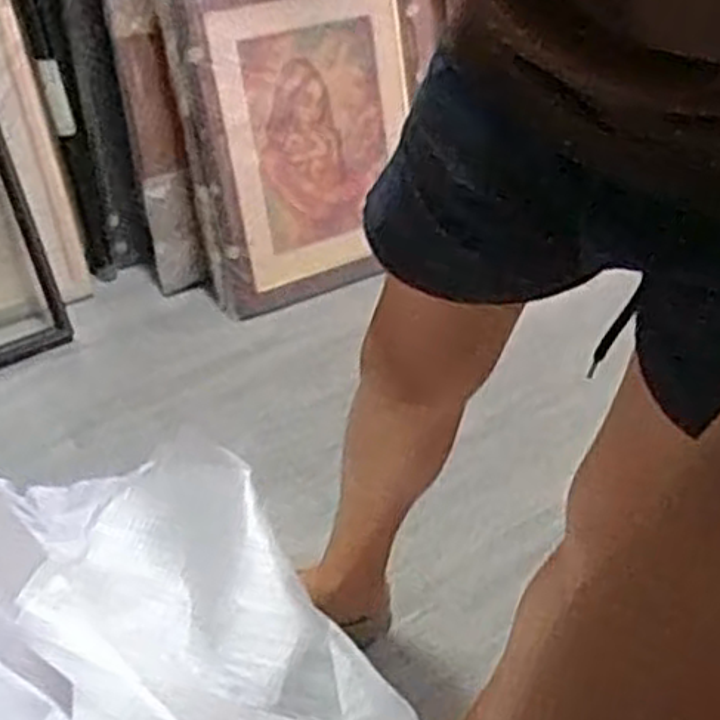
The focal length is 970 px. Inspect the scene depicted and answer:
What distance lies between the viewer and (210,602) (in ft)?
3.46

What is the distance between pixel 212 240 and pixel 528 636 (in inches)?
36.54

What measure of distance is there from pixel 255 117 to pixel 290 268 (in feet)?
0.82

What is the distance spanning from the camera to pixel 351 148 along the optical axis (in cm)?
161.1

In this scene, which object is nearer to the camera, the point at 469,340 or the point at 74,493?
the point at 469,340

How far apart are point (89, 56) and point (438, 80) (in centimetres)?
107.1

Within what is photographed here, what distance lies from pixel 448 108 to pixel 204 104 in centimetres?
90.6

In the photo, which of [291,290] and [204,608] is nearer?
[204,608]

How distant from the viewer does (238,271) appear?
5.129ft

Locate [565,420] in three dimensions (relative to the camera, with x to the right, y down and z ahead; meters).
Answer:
(0.290, 0.086, 1.365)

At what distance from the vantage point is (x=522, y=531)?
4.147ft

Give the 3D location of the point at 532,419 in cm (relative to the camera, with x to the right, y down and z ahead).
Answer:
(24.4, 8.3, 136.5)

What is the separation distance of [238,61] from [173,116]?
0.13 metres

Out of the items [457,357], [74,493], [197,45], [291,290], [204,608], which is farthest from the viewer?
[291,290]

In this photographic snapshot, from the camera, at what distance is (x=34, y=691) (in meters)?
0.87

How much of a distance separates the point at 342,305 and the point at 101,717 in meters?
0.80

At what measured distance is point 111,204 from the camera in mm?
1623

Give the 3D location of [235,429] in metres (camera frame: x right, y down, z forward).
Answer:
(-0.176, 0.098, 1.393)

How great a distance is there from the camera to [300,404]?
1403 mm

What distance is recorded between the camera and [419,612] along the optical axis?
1169 mm

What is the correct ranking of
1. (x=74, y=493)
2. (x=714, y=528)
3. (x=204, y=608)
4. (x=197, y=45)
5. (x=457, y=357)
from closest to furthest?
(x=714, y=528), (x=457, y=357), (x=204, y=608), (x=74, y=493), (x=197, y=45)

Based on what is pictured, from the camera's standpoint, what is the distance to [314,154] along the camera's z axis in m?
1.58

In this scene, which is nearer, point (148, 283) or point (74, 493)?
point (74, 493)
